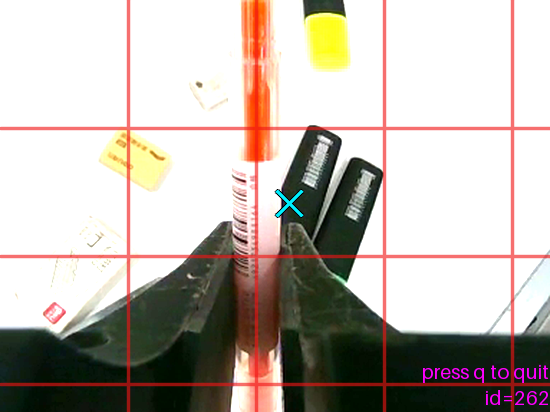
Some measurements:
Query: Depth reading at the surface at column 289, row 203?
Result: 12.6 inches from the camera.
